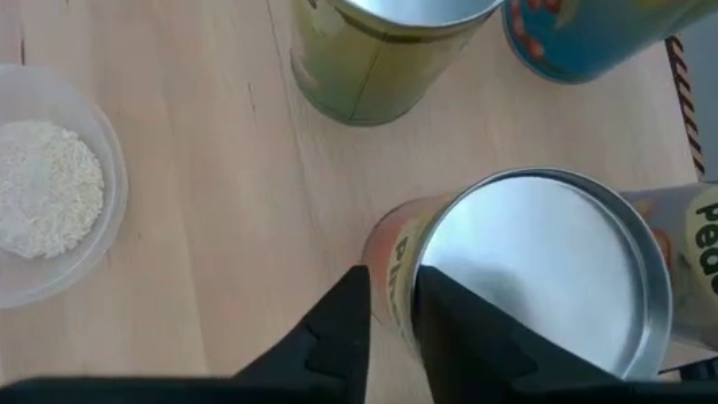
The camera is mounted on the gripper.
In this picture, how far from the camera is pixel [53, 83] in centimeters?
27.9 centimeters

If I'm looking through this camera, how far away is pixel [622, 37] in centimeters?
17.8 centimeters

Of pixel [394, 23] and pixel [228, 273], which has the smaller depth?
Pixel [394, 23]

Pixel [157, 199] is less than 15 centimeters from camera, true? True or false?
False

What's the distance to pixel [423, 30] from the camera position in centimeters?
11.2 centimeters

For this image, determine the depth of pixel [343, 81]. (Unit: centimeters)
15.6 centimeters

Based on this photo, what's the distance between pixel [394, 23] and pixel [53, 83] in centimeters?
27.0 centimeters

